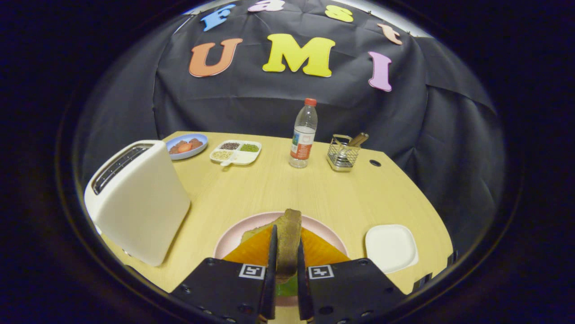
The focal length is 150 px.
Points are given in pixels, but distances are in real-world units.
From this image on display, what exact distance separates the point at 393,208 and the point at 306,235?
1.135 feet

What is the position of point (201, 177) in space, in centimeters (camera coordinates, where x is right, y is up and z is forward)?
(-24.2, -4.1, 33.6)

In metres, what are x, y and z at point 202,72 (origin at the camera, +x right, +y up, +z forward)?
(-0.490, 0.582, 0.512)

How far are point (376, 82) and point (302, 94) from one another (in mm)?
456

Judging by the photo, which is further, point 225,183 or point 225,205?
point 225,183

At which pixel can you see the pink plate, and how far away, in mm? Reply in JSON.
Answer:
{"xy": [233, 238], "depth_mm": 187}

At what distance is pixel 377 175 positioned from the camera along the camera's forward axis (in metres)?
0.468

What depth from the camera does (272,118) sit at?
27.79 inches

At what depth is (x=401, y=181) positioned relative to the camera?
1.475 feet

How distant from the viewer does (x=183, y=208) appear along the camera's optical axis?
0.206m

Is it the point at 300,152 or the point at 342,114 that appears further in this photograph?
the point at 342,114

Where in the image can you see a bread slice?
[287,238]

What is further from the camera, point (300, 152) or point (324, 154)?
point (324, 154)

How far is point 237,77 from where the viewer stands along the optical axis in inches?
22.52

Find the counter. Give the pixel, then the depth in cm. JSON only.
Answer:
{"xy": [270, 189], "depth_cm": 34.6}

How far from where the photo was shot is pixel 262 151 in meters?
0.513

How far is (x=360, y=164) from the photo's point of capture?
20.80 inches

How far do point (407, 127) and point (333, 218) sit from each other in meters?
0.895

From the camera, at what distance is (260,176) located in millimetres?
385

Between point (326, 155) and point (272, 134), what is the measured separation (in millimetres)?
357
